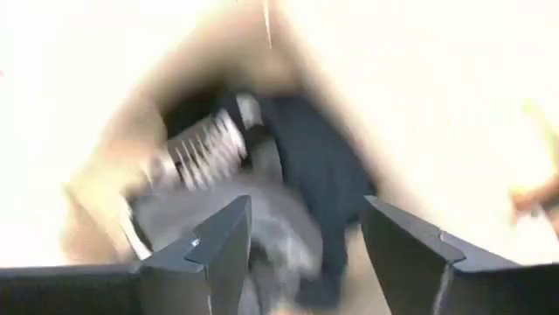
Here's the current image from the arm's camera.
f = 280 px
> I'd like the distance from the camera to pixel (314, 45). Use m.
0.32 m
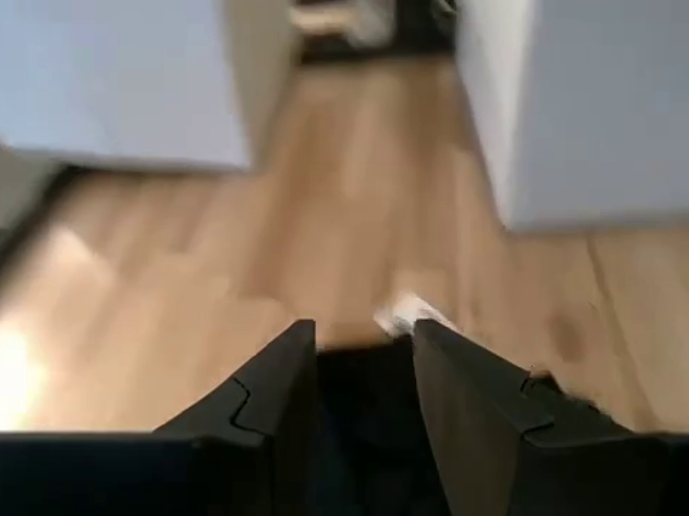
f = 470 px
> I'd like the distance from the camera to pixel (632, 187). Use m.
0.32 m
